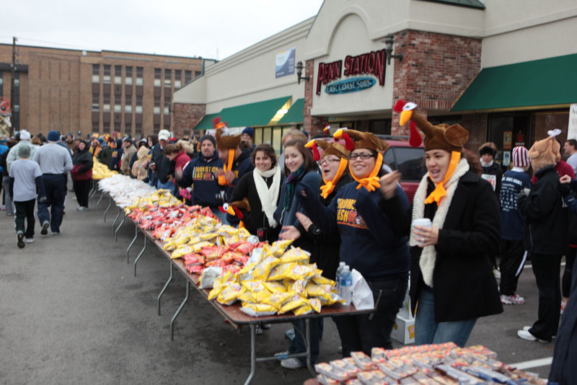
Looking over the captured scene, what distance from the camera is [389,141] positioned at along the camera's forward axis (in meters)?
9.12

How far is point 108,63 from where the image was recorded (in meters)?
70.6

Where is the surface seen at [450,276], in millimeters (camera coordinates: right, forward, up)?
(968, 3143, -502)

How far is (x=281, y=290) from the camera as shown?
378cm

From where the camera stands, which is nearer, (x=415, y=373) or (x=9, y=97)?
(x=415, y=373)

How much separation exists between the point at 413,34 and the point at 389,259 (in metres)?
11.9

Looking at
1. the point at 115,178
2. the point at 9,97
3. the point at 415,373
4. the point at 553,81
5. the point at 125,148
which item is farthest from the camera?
the point at 9,97

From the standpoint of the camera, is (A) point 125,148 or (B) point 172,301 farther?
(A) point 125,148

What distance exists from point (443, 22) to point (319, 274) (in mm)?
12393

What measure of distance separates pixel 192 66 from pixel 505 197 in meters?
71.9

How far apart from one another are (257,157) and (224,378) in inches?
93.5

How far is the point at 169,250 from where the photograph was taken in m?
5.96

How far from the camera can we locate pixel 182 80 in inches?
2921

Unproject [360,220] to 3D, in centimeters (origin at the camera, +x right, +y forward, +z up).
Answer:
(49, 358, -19)

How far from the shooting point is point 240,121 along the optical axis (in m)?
26.8

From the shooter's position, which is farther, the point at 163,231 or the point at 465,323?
the point at 163,231

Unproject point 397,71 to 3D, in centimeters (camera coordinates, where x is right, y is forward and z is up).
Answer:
(304, 1462, 338)

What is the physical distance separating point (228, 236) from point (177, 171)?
4156mm

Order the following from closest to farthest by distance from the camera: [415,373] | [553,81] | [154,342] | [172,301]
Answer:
[415,373]
[154,342]
[172,301]
[553,81]

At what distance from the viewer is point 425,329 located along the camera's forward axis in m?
3.35

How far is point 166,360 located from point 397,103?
128 inches

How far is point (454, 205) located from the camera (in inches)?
123

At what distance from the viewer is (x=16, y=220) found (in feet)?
33.5
